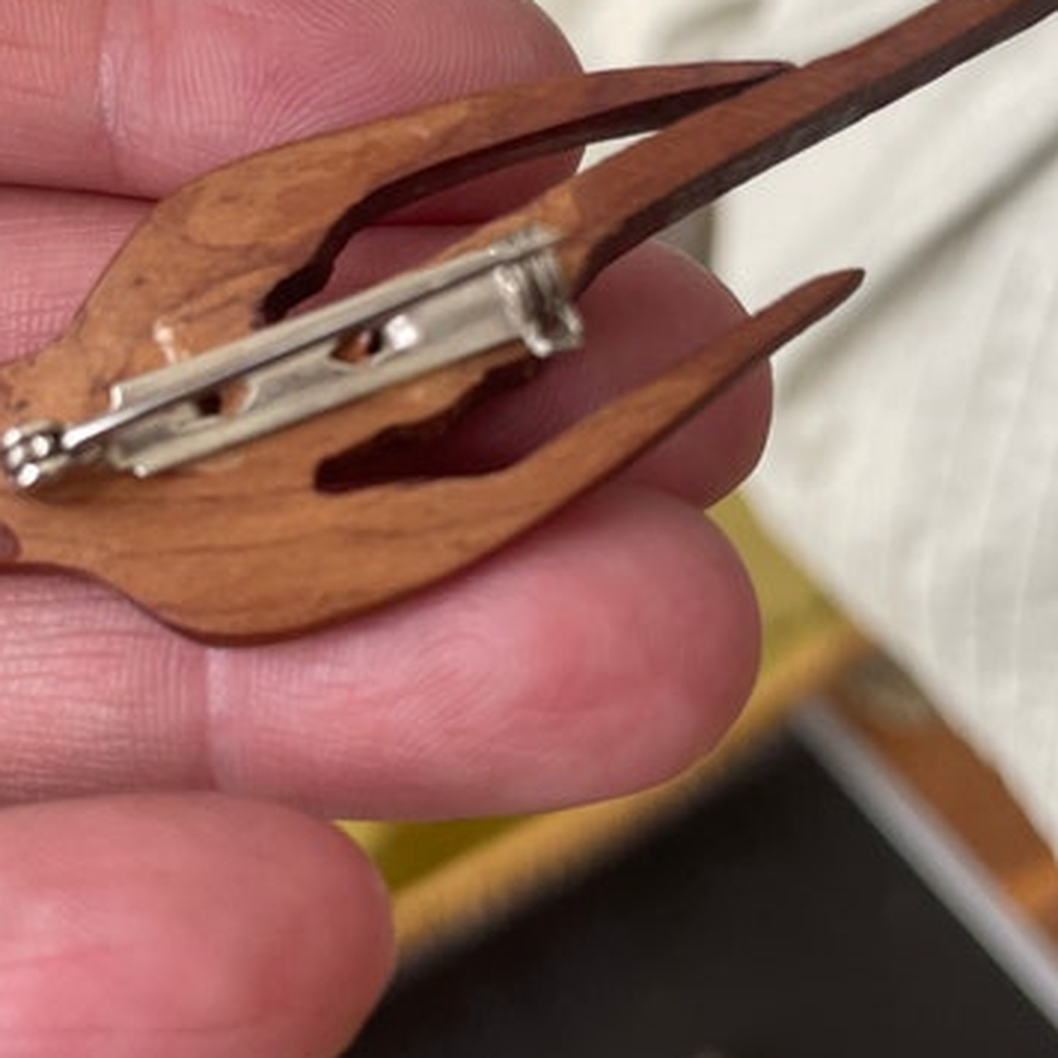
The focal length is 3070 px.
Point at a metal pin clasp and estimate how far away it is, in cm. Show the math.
Location: (313, 364)
Edges: (4, 471), (563, 274)
Size in the image = √((563 − 4)² + (471 − 274)²) = 593 px
Physical size ≈ 3.1 cm
Depth = focal length × physical size ÷ size in the image = 3070 × 3.1 ÷ 593 = 16.0 cm
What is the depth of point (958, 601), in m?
0.213
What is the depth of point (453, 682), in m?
0.151
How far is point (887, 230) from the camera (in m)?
0.208
